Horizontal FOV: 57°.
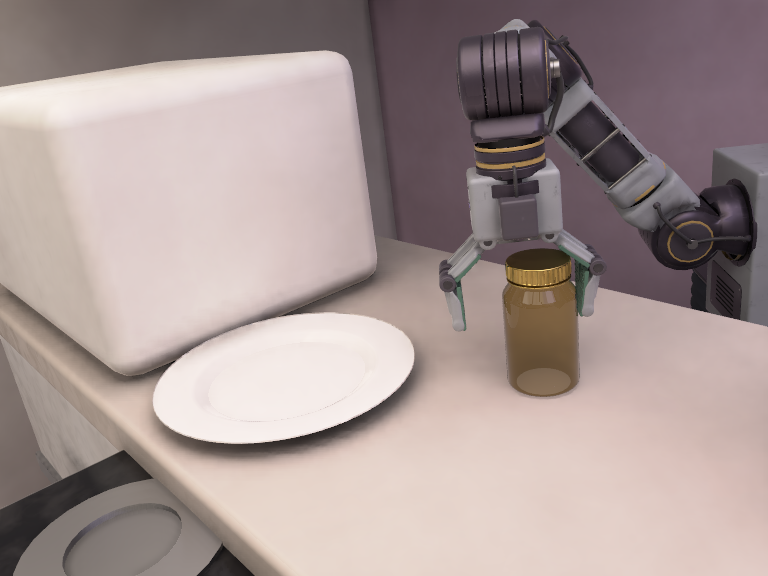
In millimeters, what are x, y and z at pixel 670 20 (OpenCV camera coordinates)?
(718, -670, 1778)

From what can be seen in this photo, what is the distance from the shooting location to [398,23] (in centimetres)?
249.5

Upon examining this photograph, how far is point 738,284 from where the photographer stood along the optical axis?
3.664 ft

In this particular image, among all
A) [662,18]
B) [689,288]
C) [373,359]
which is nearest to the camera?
[373,359]

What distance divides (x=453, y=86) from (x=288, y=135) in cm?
164.5

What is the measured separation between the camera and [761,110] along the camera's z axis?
1688mm

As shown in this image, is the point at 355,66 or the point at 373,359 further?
the point at 355,66

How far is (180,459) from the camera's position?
2.158ft

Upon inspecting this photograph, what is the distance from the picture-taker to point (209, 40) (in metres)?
2.215

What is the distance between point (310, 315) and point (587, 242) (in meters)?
1.504

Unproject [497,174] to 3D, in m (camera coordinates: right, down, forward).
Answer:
(0.100, -0.100, 0.626)

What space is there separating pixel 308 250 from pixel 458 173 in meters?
1.673

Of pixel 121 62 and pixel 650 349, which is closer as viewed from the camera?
pixel 650 349

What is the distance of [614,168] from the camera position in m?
1.043

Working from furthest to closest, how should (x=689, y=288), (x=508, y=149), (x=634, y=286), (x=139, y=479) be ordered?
(x=634, y=286), (x=689, y=288), (x=139, y=479), (x=508, y=149)

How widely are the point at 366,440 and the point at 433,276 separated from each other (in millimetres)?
403

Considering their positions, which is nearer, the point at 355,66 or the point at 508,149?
the point at 508,149

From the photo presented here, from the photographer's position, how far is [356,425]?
67.4cm

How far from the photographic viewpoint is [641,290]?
2.107 metres

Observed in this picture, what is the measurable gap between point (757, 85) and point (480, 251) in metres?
1.361

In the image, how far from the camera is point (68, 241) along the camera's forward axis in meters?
0.764

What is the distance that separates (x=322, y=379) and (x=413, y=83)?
1.972 m

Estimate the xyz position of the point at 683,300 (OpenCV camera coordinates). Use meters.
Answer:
(0.849, 0.035, 2.013)
